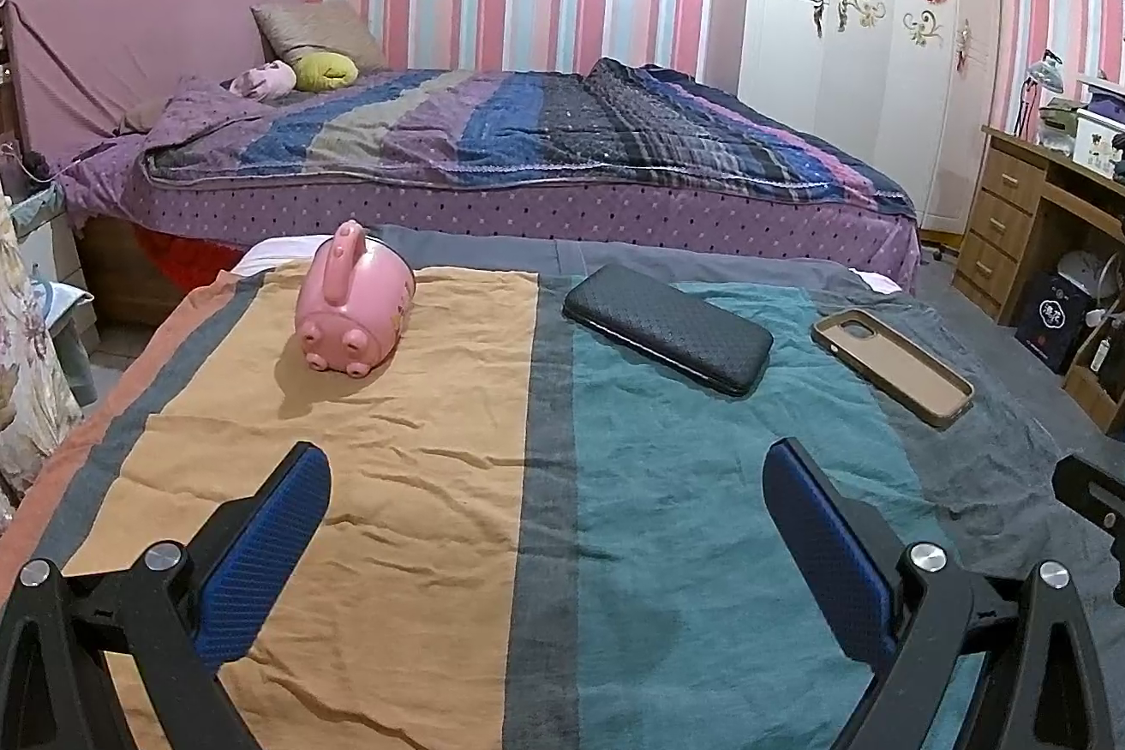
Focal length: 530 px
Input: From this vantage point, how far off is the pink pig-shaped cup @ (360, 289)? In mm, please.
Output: 311 mm.
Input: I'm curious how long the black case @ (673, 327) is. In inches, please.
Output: 6.0 in.
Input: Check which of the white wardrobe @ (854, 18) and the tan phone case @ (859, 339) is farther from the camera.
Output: The white wardrobe.
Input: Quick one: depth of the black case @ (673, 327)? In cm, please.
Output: 37.7 cm.
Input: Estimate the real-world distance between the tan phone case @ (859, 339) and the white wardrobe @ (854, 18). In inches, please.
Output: 90.0 in.
